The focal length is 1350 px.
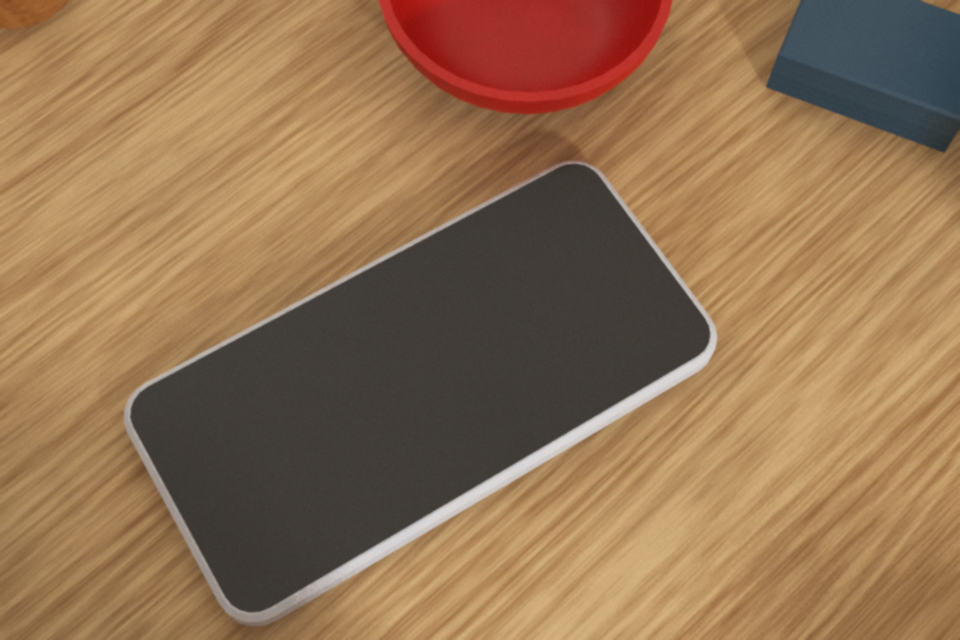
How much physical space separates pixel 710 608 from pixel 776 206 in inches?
4.66

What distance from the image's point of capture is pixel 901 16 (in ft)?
1.281

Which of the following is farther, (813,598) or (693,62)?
(693,62)

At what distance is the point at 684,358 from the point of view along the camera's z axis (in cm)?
35.7

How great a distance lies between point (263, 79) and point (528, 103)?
0.085m

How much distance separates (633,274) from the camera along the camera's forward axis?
1.202ft

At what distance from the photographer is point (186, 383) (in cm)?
35.1

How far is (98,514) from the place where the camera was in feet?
1.132

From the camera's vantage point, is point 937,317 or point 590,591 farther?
point 937,317

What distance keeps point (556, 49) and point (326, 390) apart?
0.128 metres

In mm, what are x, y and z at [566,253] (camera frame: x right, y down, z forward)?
(24, -18, 369)

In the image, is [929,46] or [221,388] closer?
[221,388]

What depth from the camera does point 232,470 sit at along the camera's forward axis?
1.122ft

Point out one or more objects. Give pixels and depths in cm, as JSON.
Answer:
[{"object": "phone", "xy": [414, 388], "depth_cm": 35.2}]

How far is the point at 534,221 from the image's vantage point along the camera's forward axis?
37.3 centimetres

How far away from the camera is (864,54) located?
38.5cm

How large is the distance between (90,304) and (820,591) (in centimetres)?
20.8

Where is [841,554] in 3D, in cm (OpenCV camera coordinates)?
(9.2, 6.0, 34.4)
